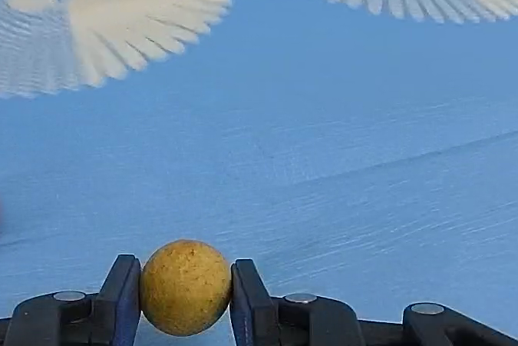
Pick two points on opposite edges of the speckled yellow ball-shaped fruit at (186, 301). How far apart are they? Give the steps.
Actual size ≈ 2.2 cm
Opposite edges: (186, 240), (186, 336)
Size in pixels = 336 − 240 = 96 px
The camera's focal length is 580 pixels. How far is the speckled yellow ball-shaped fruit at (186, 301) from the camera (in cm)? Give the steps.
Distance from the camera = focal length × actual size / size in pixels = 580 × 2.2 / 96 = 13.3 cm
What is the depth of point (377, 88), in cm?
31.3
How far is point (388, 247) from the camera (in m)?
0.228
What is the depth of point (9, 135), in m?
0.304
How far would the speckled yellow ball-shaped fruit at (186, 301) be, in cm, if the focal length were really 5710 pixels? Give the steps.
Distance from the camera = focal length × actual size / size in pixels = 5710 × 2.2 / 96 = 130.9 cm
